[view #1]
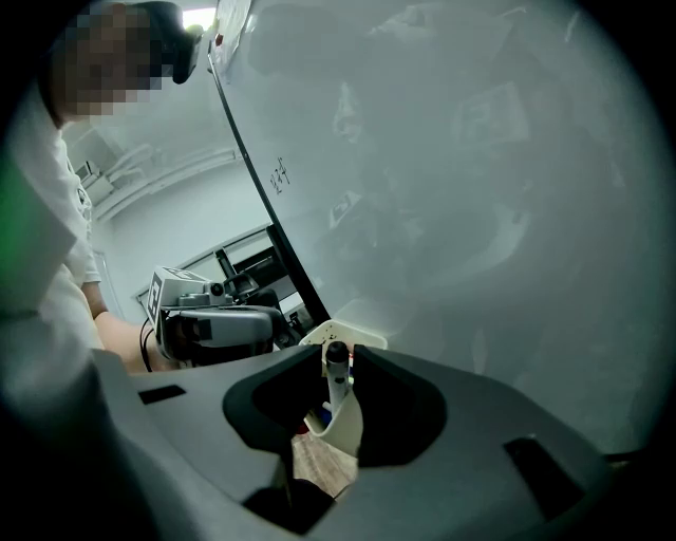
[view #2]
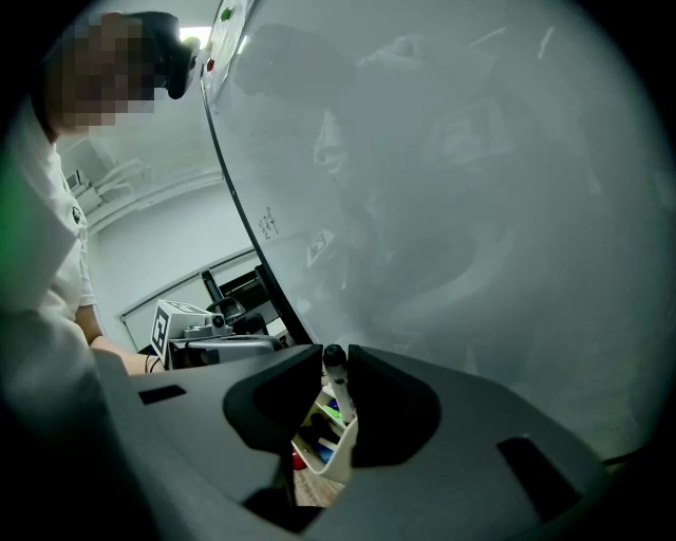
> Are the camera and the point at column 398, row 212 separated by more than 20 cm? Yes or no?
No
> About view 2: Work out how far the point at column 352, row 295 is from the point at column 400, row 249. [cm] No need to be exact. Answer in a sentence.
The distance from the point at column 352, row 295 to the point at column 400, row 249 is 5 cm.
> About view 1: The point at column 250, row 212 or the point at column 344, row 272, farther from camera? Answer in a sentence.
Given the point at column 250, row 212 and the point at column 344, row 272, the farther one from the lens is the point at column 250, row 212.
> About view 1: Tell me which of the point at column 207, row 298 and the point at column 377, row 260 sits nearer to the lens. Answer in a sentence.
Comparing the point at column 207, row 298 with the point at column 377, row 260, the nearer to the camera is the point at column 377, row 260.
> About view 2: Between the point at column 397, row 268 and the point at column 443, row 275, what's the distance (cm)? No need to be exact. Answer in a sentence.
The point at column 397, row 268 and the point at column 443, row 275 are 2 cm apart.
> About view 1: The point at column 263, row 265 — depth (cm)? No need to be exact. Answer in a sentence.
The distance between the lens and the point at column 263, row 265 is 219 cm.
